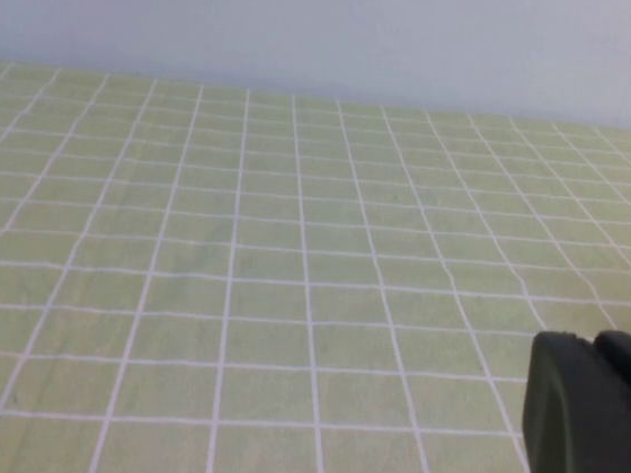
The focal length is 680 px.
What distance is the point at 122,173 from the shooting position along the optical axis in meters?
0.612

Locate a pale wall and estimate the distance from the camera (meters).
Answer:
[330,18], 0.762 meters

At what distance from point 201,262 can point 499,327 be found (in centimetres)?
21.2

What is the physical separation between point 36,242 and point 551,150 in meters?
0.542

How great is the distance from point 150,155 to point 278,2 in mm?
237

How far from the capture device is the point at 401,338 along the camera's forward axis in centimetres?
42.7

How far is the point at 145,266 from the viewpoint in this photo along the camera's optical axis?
0.479 metres

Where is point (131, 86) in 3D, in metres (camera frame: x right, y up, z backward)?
(-0.216, 0.177, -0.808)

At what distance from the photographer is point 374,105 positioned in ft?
2.755

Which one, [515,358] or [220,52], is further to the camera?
[220,52]

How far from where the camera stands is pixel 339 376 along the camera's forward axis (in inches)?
15.35

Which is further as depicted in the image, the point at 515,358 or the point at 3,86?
the point at 3,86

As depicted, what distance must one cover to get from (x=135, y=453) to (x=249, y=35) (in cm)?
55.6

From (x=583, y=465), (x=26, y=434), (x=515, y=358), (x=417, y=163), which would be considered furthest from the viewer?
(x=417, y=163)

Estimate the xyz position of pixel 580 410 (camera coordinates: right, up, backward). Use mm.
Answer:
(33, -22, -85)

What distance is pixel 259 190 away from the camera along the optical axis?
605 millimetres

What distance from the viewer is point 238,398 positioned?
36.9 centimetres

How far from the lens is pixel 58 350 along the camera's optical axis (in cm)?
39.2
